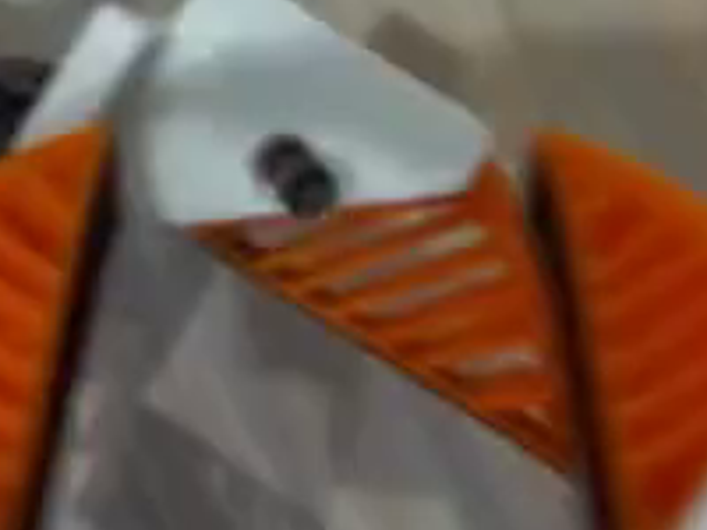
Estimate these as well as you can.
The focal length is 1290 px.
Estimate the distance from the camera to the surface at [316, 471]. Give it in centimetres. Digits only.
38.8
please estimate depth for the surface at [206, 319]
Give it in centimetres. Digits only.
38.5
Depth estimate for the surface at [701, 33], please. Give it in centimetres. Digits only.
34.6
